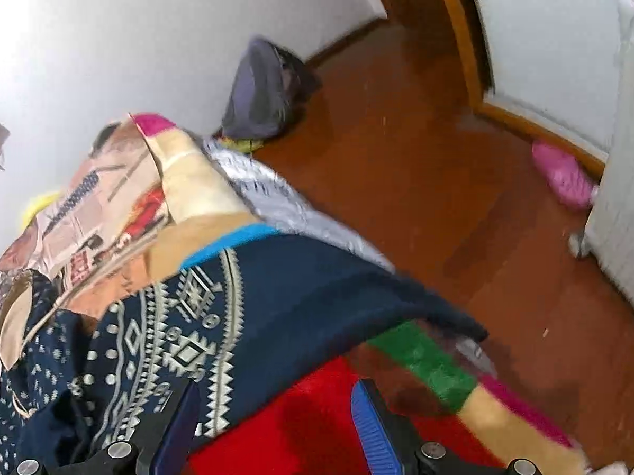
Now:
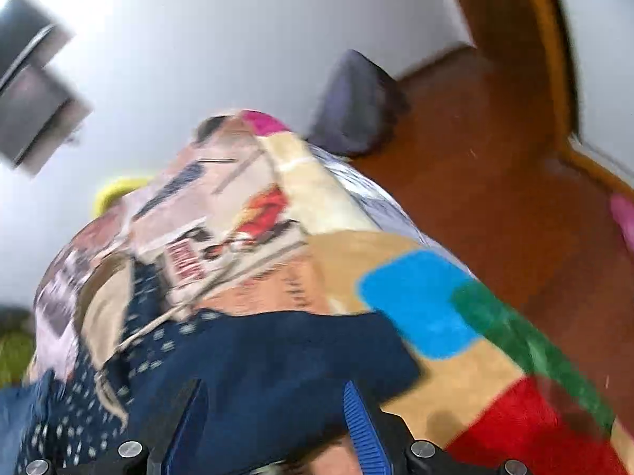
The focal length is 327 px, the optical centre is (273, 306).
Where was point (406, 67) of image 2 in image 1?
[316, 47]
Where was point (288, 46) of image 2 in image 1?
[193, 42]
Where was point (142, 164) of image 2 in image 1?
[62, 179]
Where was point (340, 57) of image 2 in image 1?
[246, 47]
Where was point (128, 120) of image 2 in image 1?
[45, 138]
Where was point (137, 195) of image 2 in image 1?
[46, 212]
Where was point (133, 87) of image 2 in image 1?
[46, 105]
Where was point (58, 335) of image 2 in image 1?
out of view
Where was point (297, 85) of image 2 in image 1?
[205, 79]
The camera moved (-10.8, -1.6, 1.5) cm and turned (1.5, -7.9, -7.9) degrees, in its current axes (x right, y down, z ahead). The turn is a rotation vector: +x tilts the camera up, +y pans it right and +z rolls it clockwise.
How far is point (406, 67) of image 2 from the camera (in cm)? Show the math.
In image 1: (316, 47)
Lens distortion: too large to triangulate
Depth ≈ 130.3 cm
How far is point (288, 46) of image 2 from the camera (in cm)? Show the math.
In image 1: (193, 42)
Lens distortion: too large to triangulate
Depth ≈ 111.5 cm
